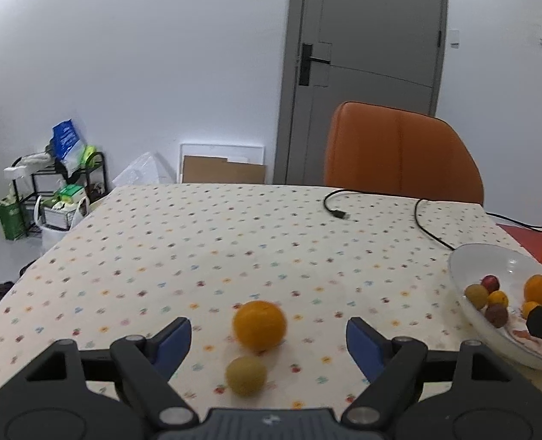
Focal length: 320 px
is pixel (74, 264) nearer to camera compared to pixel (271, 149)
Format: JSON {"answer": true}
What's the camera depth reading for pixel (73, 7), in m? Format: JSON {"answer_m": 1.29}
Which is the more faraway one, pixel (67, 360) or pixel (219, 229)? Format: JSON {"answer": "pixel (219, 229)"}
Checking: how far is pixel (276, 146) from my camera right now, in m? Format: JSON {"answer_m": 1.70}
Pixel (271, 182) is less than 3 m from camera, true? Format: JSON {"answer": true}
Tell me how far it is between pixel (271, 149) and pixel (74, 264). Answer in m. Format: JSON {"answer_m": 1.50}
